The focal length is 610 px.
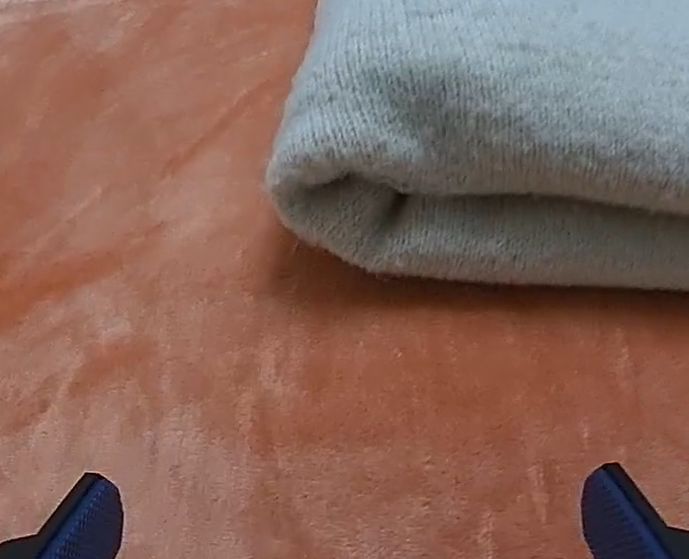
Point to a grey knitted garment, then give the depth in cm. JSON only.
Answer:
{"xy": [607, 94], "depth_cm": 14.5}

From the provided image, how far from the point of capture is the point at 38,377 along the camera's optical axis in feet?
0.560

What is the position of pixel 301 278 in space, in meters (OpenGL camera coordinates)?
(-0.013, 0.001, -0.190)

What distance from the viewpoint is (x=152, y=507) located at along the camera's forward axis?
14.5 cm

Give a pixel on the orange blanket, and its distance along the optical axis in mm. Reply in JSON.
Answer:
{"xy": [113, 291], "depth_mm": 192}

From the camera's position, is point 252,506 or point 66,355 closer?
point 252,506

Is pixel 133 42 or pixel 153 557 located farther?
pixel 133 42

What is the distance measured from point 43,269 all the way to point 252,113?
0.365 ft

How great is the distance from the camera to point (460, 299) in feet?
0.590

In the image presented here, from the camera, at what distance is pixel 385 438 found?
0.503ft

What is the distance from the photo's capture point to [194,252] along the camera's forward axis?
201mm

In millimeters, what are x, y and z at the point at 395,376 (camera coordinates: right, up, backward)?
(14, -27, -165)

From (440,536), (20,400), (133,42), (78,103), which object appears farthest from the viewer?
(133,42)

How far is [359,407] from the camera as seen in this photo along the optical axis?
6.29 inches

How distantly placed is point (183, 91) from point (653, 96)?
21.2 cm

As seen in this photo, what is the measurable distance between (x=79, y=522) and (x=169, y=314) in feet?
0.320

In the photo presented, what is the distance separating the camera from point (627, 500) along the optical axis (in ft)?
0.306

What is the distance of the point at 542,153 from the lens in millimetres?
147

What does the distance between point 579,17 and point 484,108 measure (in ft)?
0.172
